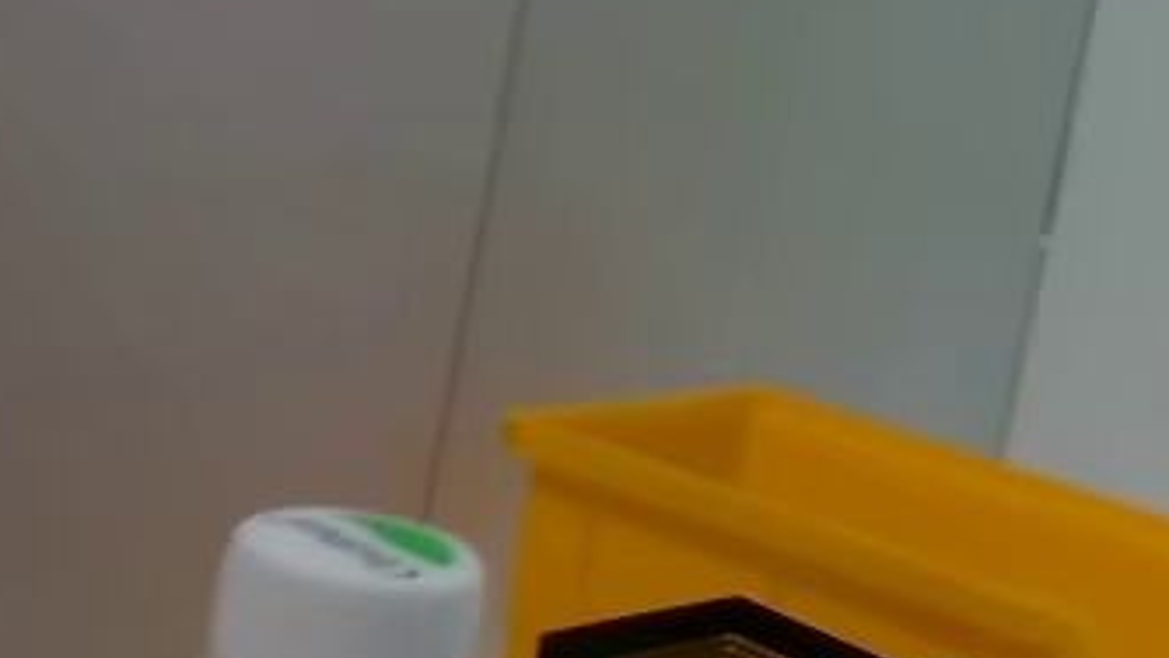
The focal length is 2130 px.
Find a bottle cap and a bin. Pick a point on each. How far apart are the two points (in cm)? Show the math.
Bottle cap: pixel (344, 624), depth ≈ 24.9 cm
Bin: pixel (1044, 565), depth ≈ 66.1 cm
Gap across the image ≈ 15.7 cm
Depth gap = 66.1 − 24.9 = 41.2 cm
Straight-line distance = √(gap across the image² + depth gap²) = √(15.7² + 41.2²) = 44.1 cm
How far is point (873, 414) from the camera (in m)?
0.91
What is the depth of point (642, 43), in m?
0.72
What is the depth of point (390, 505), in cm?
65.9
